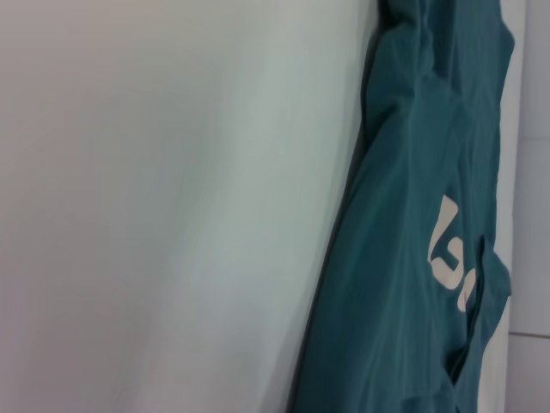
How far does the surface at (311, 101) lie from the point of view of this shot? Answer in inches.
8.1 inches
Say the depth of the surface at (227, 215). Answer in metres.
0.154 metres
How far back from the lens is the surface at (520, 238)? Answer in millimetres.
962 millimetres
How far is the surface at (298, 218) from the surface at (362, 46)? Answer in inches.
4.2 inches
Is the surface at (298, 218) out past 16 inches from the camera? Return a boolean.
False
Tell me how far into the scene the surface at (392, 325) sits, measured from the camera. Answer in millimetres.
253 millimetres
